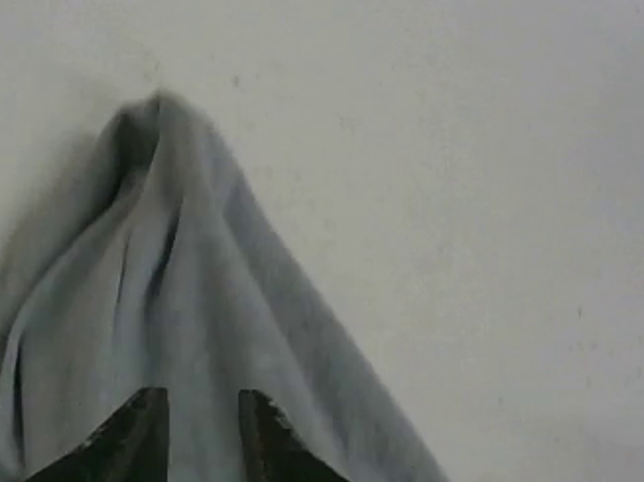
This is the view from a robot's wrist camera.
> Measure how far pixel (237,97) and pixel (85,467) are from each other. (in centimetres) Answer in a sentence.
A string stretched from pixel (237,97) to pixel (85,467) would measure 28.3 centimeters.
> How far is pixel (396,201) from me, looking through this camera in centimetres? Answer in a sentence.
The image puts pixel (396,201) at a depth of 40.0 centimeters.
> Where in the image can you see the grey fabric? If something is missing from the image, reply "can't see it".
(180,252)
